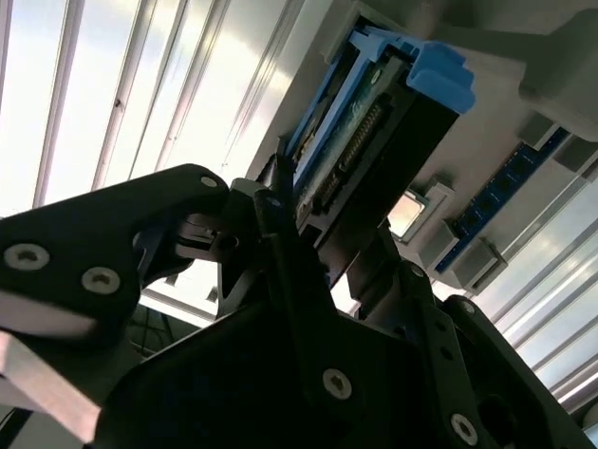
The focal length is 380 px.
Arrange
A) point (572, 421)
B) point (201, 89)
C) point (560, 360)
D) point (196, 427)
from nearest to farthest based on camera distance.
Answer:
point (196, 427)
point (572, 421)
point (201, 89)
point (560, 360)

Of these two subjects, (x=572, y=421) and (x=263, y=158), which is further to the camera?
(x=263, y=158)

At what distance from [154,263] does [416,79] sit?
0.079m

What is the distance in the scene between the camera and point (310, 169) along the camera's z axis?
0.148m

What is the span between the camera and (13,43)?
24.2cm

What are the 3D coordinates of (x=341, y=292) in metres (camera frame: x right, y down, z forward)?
(0.037, 0.059, 0.328)

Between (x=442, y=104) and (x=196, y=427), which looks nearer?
(x=196, y=427)

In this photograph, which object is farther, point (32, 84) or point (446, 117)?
point (32, 84)

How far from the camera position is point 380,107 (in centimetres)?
10.5

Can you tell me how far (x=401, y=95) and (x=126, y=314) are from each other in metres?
0.085

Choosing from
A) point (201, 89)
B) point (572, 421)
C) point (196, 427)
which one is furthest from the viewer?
point (201, 89)

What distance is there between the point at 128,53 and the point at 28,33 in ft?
0.210

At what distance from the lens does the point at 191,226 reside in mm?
98

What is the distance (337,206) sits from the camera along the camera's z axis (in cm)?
11.7

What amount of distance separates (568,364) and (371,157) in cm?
39.5

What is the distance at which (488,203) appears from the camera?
0.858 feet

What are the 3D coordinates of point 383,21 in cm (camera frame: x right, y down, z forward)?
(4.6, -11.1, 20.3)

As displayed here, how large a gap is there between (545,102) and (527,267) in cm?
24.7

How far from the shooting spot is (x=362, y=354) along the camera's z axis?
0.267 feet

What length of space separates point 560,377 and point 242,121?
401 mm

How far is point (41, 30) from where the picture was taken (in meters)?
0.237

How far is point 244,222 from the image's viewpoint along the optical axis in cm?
10.6

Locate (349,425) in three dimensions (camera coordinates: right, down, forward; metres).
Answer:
(0.008, 0.032, 0.061)
